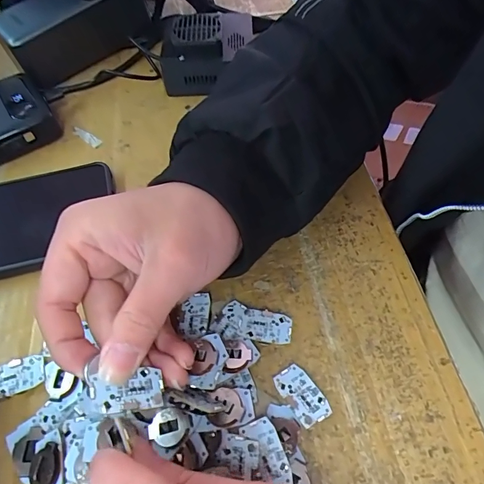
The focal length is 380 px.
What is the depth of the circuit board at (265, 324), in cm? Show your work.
Edges: (245, 326), (292, 326)
Physical size ≈ 2.7 cm
Apparent size = 292 − 245 = 47 px
Depth = focal length × physical size ÷ apparent size = 380 × 2.7 ÷ 47 = 21.8 cm
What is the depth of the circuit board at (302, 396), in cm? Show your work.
Edges: (284, 368), (320, 422)
Physical size ≈ 3.3 cm
Apparent size = √((320 − 284)² + (422 − 368)²) = 65 px
Depth = focal length × physical size ÷ apparent size = 380 × 3.3 ÷ 65 = 19.3 cm
